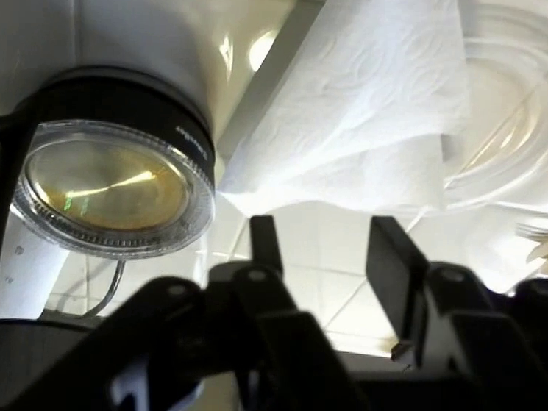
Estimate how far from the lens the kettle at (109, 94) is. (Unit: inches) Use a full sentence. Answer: Measured from the camera, the kettle at (109, 94) is 13.1 in away.
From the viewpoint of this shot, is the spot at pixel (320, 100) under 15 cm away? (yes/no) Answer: No.
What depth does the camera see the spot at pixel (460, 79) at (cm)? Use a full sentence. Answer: The depth of the spot at pixel (460, 79) is 31.6 cm.
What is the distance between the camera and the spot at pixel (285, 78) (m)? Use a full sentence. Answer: In this image, the depth of the spot at pixel (285, 78) is roughly 0.327 m.
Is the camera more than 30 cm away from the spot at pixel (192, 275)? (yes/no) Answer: Yes.
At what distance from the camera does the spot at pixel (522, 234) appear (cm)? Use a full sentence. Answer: Looking through the camera, the spot at pixel (522, 234) is about 51.7 cm away.
